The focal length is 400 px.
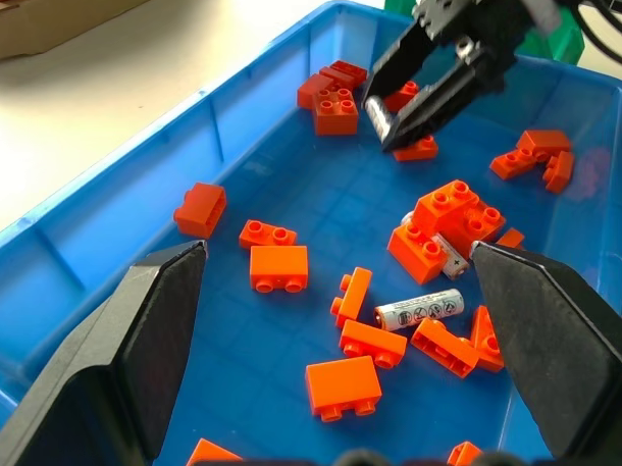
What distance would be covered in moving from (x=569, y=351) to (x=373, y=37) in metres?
0.30

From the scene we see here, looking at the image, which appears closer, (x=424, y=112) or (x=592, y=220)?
(x=592, y=220)

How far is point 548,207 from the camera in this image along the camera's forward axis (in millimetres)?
260

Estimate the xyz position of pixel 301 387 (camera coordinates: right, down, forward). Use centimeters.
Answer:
(-0.4, 7.1, 18.3)

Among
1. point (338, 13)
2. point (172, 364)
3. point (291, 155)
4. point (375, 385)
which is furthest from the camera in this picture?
point (338, 13)

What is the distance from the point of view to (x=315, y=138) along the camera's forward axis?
0.962 feet

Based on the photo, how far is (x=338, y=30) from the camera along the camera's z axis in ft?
1.06

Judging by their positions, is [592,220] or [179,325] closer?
[179,325]

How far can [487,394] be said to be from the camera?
0.609ft

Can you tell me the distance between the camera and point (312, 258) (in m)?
0.23

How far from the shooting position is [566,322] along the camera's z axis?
66mm

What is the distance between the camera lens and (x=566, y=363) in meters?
0.07

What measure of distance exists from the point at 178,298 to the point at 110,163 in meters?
0.13

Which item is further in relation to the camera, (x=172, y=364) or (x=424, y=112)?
(x=424, y=112)

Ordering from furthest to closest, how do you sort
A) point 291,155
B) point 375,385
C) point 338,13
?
1. point 338,13
2. point 291,155
3. point 375,385

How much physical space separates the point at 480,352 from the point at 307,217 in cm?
12.0

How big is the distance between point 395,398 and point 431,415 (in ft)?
0.06

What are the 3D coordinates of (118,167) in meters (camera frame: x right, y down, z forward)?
(-0.090, -0.031, 0.187)

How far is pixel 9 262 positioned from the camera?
0.16 metres

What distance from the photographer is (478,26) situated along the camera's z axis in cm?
21.0

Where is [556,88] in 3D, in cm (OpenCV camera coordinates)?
(17.0, -10.1, 27.8)

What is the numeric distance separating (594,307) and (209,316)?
6.70 inches

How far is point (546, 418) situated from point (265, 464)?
0.05m
